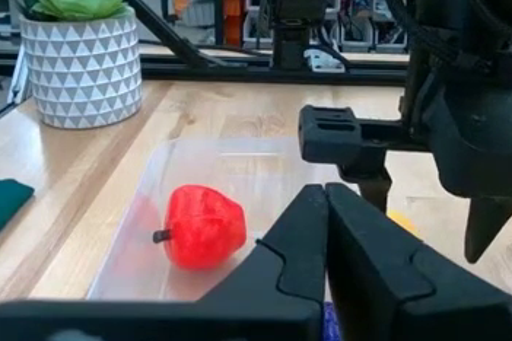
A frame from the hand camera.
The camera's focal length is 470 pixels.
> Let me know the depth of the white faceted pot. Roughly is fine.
528 mm
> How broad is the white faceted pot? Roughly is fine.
124 mm
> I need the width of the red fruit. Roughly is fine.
56 mm
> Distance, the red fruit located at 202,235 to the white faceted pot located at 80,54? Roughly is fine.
302 mm
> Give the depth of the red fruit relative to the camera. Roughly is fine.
331 mm
